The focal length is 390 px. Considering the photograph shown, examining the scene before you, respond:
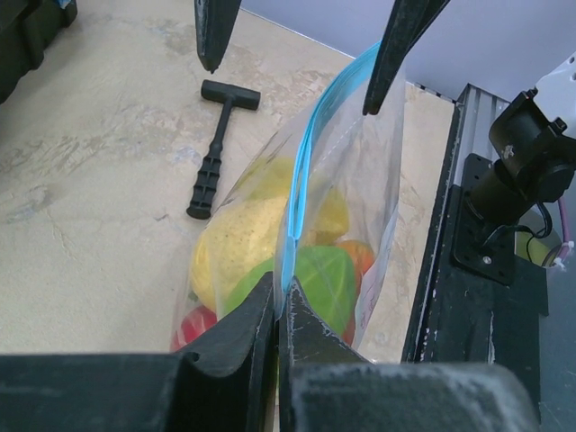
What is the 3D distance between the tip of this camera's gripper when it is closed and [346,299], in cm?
6.7

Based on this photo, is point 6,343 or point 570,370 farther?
point 570,370

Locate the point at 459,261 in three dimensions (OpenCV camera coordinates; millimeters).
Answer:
(183, 48, 406)

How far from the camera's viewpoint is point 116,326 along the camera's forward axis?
30.5 cm

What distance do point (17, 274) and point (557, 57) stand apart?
0.743m

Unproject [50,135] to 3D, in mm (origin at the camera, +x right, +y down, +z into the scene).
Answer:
(-244, -83, 406)

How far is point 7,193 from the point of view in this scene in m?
0.355

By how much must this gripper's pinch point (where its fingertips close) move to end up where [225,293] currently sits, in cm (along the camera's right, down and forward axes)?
(-3.3, 1.9, 7.3)

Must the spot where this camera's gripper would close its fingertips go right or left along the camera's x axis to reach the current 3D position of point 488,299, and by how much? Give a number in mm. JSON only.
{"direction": "right", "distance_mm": 208}

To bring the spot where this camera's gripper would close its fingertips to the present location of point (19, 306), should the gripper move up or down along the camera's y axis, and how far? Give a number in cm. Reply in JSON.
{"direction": "down", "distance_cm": 4.4}

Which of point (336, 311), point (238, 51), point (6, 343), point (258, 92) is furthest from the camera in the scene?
point (238, 51)

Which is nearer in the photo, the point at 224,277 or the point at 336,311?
the point at 336,311

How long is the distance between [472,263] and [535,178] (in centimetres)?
10.6

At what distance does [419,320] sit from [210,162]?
0.267m

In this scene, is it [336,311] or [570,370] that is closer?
[336,311]

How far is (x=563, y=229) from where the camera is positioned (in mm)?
469

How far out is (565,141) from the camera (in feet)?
1.098

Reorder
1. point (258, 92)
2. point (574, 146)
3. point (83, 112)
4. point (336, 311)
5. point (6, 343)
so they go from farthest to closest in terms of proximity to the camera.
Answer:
point (258, 92)
point (83, 112)
point (574, 146)
point (6, 343)
point (336, 311)

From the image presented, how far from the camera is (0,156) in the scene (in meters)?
0.377

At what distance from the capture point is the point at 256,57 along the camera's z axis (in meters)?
0.578

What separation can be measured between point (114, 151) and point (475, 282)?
40.3 cm

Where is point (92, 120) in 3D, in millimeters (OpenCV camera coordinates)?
(-214, -105, 431)

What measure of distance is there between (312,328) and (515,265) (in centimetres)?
41.3

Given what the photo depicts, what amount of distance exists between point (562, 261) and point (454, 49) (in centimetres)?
38.0

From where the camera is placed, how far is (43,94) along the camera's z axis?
1.440 feet

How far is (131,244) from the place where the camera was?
350 millimetres

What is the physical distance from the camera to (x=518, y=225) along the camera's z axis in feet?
1.484
